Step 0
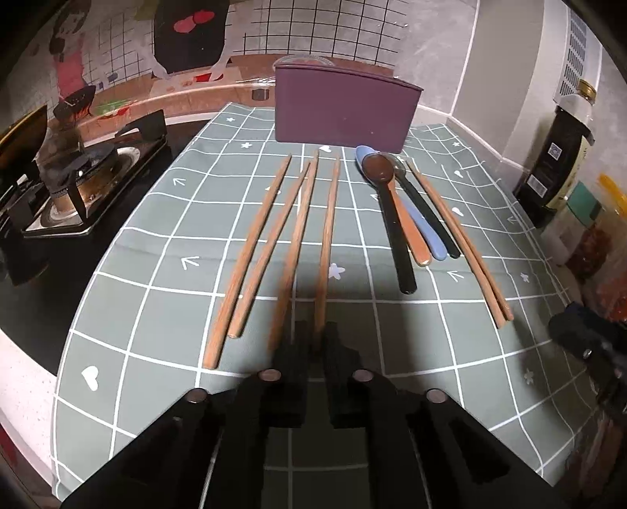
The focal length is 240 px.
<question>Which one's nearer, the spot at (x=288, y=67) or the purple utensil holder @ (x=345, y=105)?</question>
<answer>The spot at (x=288, y=67).</answer>
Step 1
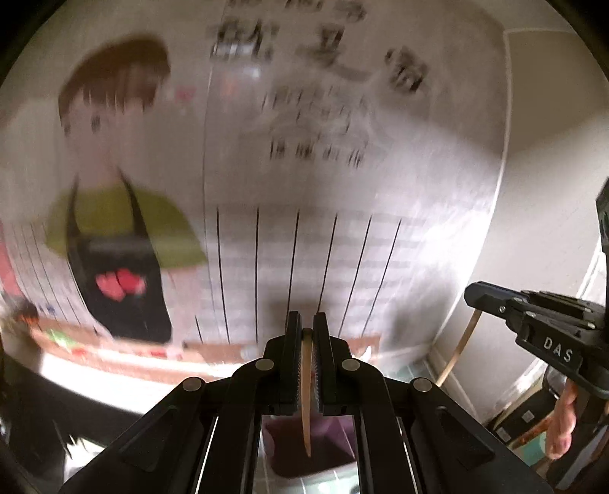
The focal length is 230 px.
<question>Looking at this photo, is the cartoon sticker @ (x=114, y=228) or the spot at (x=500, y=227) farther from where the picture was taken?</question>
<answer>The spot at (x=500, y=227).</answer>
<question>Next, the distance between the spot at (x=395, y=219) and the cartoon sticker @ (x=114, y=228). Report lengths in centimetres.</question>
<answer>32.9 centimeters.</answer>
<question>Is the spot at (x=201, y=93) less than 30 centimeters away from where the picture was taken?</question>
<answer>Yep.</answer>
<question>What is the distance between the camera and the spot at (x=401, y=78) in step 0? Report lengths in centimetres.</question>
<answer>34.1 centimeters.</answer>
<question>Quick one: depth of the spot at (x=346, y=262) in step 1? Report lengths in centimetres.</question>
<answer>27.7 centimeters.</answer>
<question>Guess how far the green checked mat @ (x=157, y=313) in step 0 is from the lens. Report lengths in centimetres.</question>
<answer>12.5 centimeters.</answer>
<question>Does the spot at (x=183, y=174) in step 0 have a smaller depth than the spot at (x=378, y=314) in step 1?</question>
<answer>Yep.</answer>
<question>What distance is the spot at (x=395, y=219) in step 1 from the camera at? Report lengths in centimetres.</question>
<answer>26.0 centimeters.</answer>
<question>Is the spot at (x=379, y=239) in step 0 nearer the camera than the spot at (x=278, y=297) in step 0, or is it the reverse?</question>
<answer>The spot at (x=278, y=297) in step 0.</answer>
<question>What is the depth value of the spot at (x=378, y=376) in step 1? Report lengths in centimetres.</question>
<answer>7.0 centimeters.</answer>
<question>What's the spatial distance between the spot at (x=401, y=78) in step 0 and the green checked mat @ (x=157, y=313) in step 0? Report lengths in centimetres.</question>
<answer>52.2 centimeters.</answer>
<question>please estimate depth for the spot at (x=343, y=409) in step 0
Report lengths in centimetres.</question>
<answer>6.6 centimeters.</answer>
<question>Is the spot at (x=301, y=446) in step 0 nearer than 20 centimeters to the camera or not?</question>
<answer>Yep.</answer>
